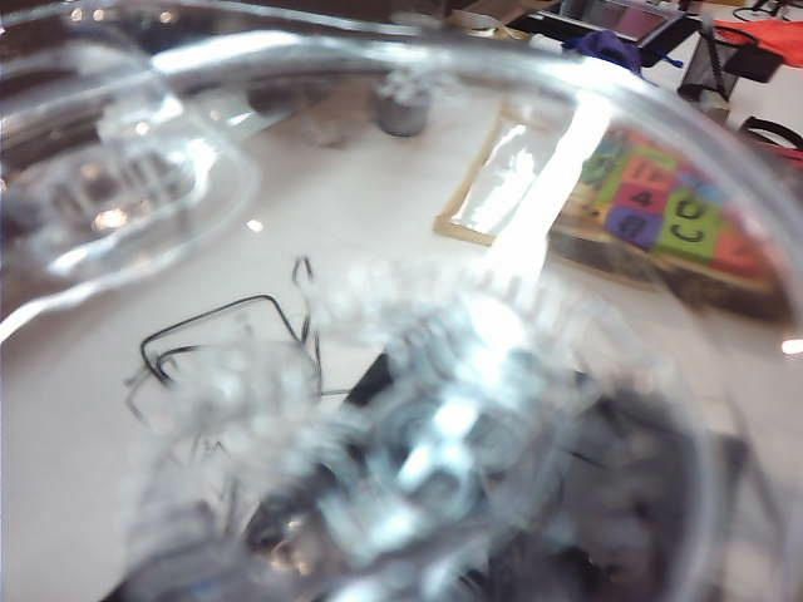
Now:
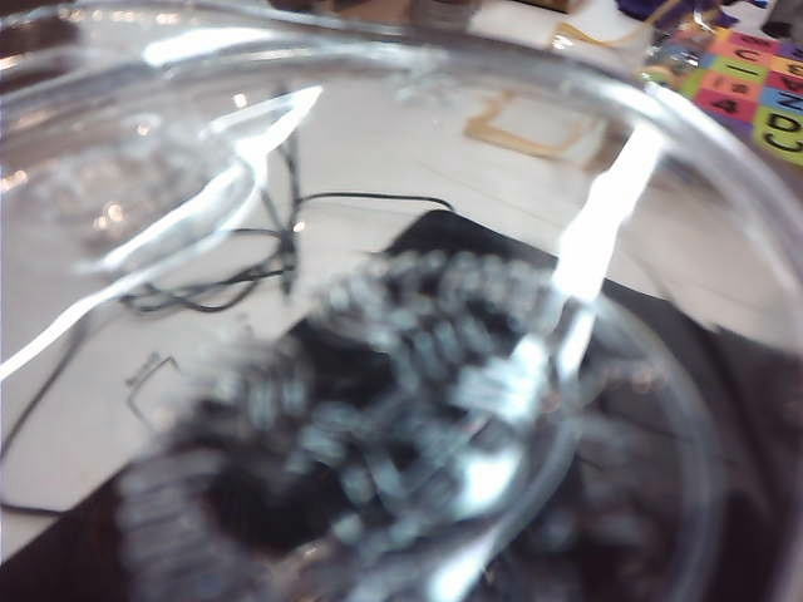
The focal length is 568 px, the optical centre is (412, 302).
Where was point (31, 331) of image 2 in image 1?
[122, 453]
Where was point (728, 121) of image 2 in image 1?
[643, 212]
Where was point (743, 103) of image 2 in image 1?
[656, 194]
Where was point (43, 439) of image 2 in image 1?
[152, 542]
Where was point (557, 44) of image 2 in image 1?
[504, 126]
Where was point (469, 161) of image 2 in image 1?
[440, 257]
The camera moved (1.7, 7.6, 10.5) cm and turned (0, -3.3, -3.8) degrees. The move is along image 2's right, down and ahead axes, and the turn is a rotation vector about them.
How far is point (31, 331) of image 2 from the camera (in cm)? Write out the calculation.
Same point in image 1: (122, 453)
Lens distortion: small
With the camera's turn undone = (122, 453) rotated by (0, 3.3, 3.8) degrees = (153, 431)
Shift in x = 153 - 31 = 122 px
Pixels from centre = 153 - 412 = -259 px
Depth = (focal length * move right - pixels from centre * move ahead) / shift = (568 * 1.7 - (-259) * 10.5) / 122 = (965.6 - (-2719.5)) / 122 = 3685.1 / 122 = 30.2 cm
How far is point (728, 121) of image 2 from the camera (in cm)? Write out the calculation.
Same point in image 1: (643, 212)
Lens distortion: small
With the camera's turn undone = (643, 212) rotated by (0, 3.3, 3.8) degrees = (688, 227)
Shift in y = 227 - 121 = 106 px
Pixels from centre = 227 - 302 = -75 px
Depth = (focal length * move down - pixels from centre * move ahead) / shift = (568 * 7.6 - (-75) * 10.5) / 106 = (4316.8 - (-787.5)) / 106 = 5104.3 / 106 = 48.2 cm
